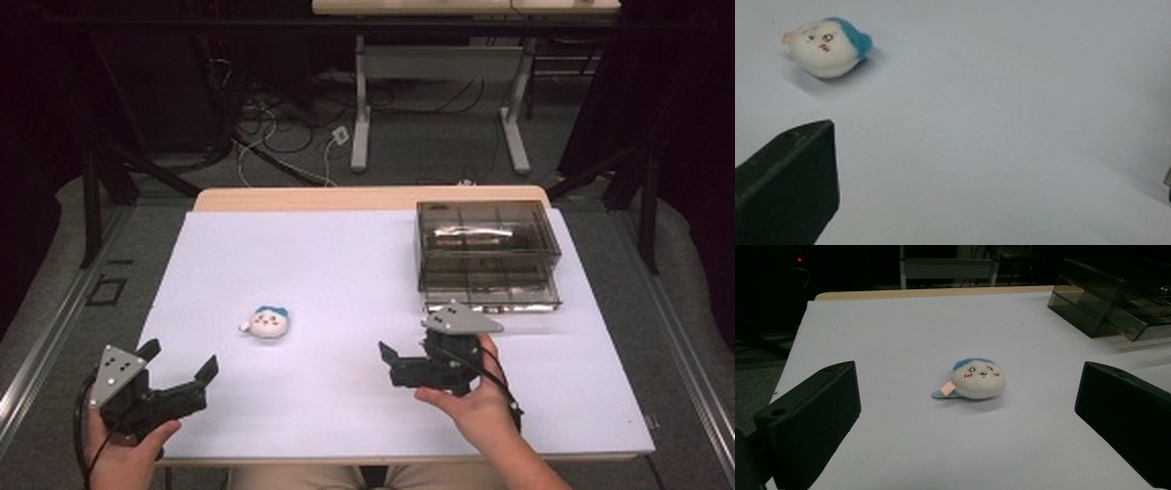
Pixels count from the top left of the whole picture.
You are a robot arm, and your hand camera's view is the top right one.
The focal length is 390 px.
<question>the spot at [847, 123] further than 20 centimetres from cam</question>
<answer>Yes</answer>
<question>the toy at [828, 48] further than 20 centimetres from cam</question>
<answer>Yes</answer>
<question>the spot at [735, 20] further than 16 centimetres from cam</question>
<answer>Yes</answer>
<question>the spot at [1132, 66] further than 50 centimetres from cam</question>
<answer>No</answer>
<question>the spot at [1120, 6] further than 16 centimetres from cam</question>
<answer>Yes</answer>
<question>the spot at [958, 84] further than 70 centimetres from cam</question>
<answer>No</answer>
